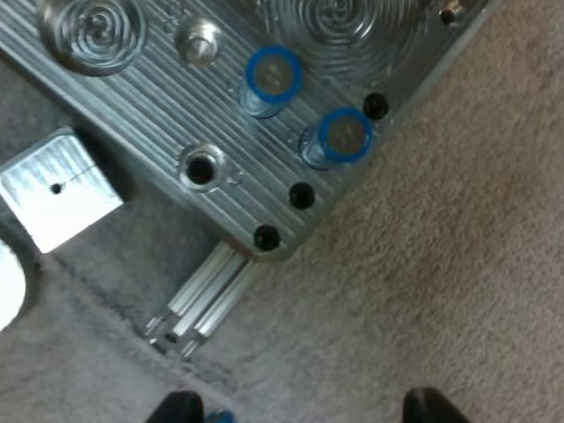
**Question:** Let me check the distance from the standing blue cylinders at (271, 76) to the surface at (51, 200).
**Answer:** 4.7 in.

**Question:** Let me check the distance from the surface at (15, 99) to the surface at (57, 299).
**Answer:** 3.7 in.

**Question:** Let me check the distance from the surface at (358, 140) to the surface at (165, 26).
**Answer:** 3.6 in.

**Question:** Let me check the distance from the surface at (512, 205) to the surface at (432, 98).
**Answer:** 2.6 in.

